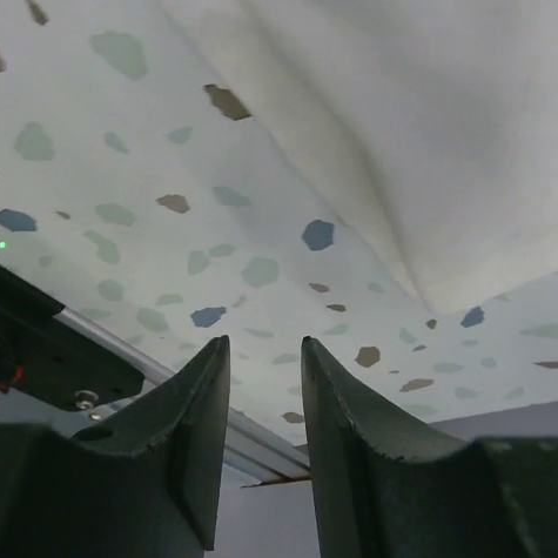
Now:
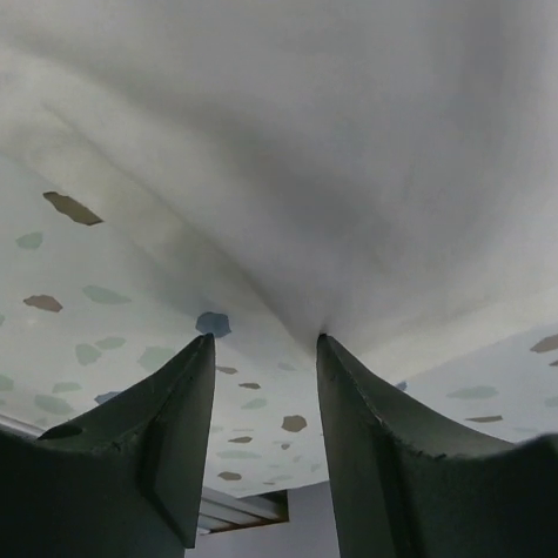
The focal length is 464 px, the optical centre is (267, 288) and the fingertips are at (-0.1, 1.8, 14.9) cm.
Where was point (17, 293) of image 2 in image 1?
[153, 191]
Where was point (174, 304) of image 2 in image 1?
[289, 210]
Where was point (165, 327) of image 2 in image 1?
[275, 235]
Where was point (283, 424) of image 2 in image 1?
[358, 357]
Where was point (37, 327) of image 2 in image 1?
[161, 229]
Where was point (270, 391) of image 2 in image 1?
[354, 316]
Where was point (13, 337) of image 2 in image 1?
[137, 240]
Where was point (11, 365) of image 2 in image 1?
[127, 272]
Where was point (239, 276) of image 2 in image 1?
[366, 182]
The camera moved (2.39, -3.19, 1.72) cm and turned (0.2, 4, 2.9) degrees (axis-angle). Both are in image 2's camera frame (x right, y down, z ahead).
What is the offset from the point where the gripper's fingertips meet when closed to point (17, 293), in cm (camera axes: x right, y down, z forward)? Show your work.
Match in image 1: (153, 191)
Lens distortion: small
Without the rotation = (153, 191) rotated by (-0.2, -4, -2.9) degrees = (113, 198)
Disparity in x = 113 - 17 = 96 px
Pixels from centre = 113 - 267 = -154 px
Depth = (focal length · move right - pixels from centre · move ahead) / disparity = (464 · 2.39 - (-154) · 1.72) / 96 = (1108.96 - (-264.88)) / 96 = 1373.84 / 96 = 14.3 cm
Right of the camera = (x - centre x) · depth / focal length = (17 - 267) · 14.3 / 464 = -7.7 cm
Down from the camera = (y - centre y) · depth / focal length = (293 - 288) · 14.3 / 464 = 0.2 cm
Offset = (right, down, depth) - fingertips = (-7.7, 0.2, 14.3) - (-0.1, 1.8, 14.9) = (-7.6, -1.6, -0.6) cm
If I closed now, would that point be between the fingertips? no
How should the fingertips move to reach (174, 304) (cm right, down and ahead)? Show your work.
Match in image 1: (289, 210)
Lens distortion: small
Without the rotation = (289, 210) rotated by (-0.2, -4, -2.9) degrees = (253, 212)
Disparity in y = 212 - 304 = -92 px
Pixels from centre = 212 - 288 = -76 px
Depth = (focal length · move down - pixels from centre · move ahead) / disparity = (464 · (-3.19) - (-76) · 1.72) / (-92) = (-1480.16 - (-130.72)) / (-92) = -1349.44 / (-92) = 14.7 cm
Right of the camera = (x - centre x) · depth / focal length = (174 - 267) · 14.7 / 464 = -2.9 cm
Down from the camera = (y - centre y) · depth / focal length = (304 - 288) · 14.7 / 464 = 0.5 cm
Offset = (right, down, depth) - fingertips = (-2.9, 0.5, 14.7) - (-0.1, 1.8, 14.9) = (-2.8, -1.3, -0.2) cm
If I closed now, would that point be between the fingertips? maybe
